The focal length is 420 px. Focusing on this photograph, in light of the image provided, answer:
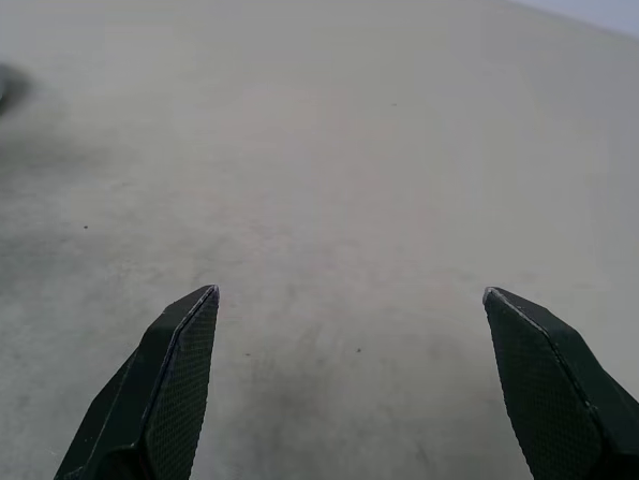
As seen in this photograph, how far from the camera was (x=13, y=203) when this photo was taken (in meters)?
0.196

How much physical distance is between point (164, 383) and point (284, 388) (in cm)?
8.0

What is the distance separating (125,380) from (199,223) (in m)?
0.132

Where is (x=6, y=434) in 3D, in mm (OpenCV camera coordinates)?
(-97, 60, 127)

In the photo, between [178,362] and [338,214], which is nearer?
[178,362]

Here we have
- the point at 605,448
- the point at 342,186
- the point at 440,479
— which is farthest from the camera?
the point at 342,186

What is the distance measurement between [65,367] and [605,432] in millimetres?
153

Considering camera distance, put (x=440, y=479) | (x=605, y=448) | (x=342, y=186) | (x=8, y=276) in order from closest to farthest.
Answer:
(x=605, y=448), (x=440, y=479), (x=8, y=276), (x=342, y=186)

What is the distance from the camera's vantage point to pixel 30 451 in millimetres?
124

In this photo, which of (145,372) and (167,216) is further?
(167,216)

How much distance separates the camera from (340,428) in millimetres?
135

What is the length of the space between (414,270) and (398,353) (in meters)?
0.042

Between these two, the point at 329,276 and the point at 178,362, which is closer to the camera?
the point at 178,362

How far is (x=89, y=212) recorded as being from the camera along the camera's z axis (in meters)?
0.197

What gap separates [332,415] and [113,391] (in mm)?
86

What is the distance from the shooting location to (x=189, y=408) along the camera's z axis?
7.9 cm

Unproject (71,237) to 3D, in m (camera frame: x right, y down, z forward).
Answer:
(-0.111, -0.001, 0.184)

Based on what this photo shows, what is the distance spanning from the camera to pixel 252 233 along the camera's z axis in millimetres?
191

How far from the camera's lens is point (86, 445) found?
60mm

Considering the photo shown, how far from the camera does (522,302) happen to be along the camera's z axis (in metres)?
0.093

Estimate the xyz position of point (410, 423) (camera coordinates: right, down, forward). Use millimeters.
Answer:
(29, 59, 136)

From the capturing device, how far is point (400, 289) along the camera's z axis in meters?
0.172

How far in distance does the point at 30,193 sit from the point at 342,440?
18.7 cm
